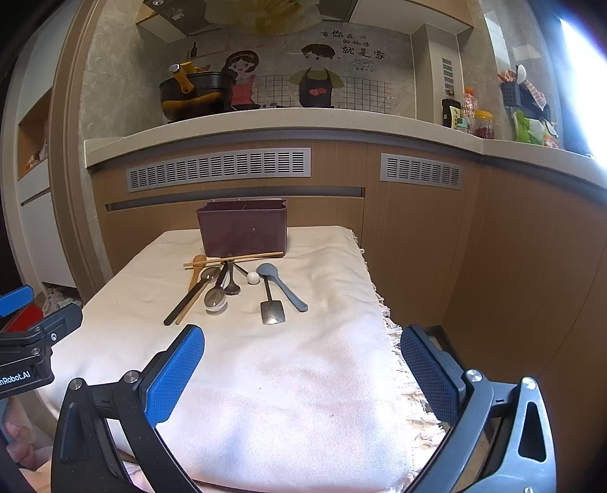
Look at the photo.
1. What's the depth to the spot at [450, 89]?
roughly 72.8 centimeters
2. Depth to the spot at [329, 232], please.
roughly 59.3 centimeters
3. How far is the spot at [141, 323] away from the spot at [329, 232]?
roughly 47.0 centimeters
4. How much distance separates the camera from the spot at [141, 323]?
roughly 28.2 centimeters
